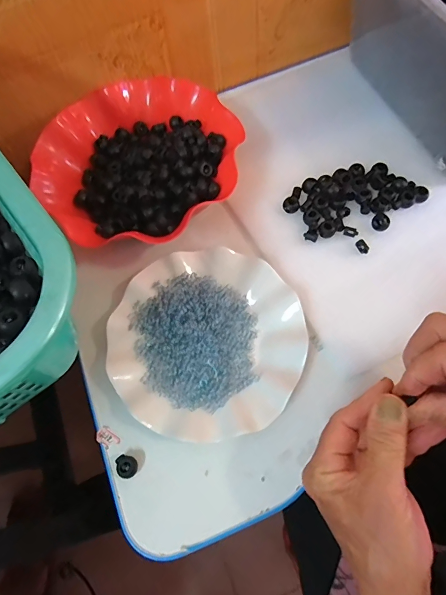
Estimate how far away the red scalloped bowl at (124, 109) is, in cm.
43.0
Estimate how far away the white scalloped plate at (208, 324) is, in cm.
35.6
